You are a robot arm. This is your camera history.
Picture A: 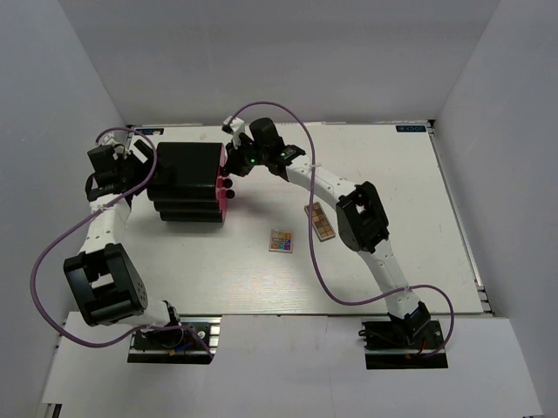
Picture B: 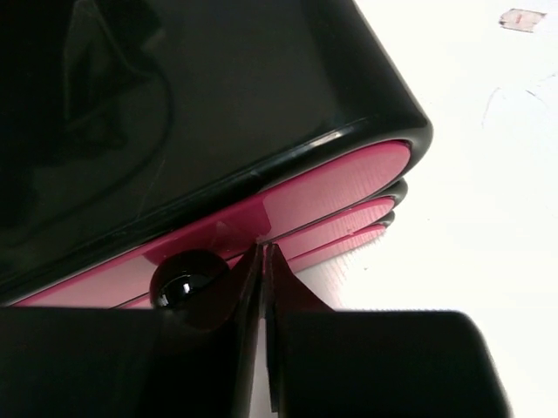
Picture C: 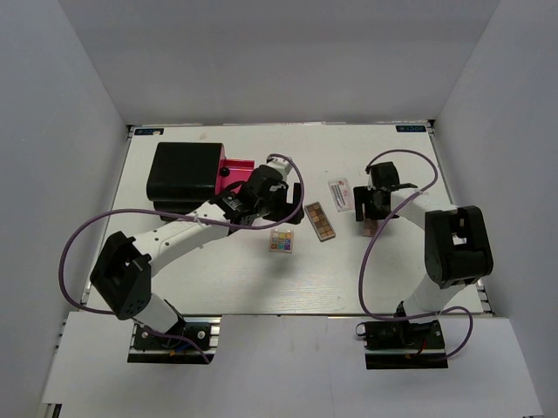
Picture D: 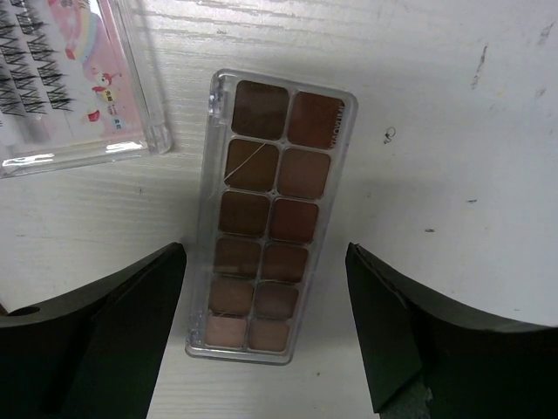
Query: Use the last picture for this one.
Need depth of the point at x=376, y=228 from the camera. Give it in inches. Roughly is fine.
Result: 6 in
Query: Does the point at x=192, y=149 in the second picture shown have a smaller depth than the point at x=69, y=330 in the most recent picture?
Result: no
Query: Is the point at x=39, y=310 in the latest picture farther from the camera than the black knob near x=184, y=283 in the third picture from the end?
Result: no
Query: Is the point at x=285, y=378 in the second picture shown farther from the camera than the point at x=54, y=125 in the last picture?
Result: no
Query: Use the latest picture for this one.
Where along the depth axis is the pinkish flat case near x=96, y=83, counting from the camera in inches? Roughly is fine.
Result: 5 in
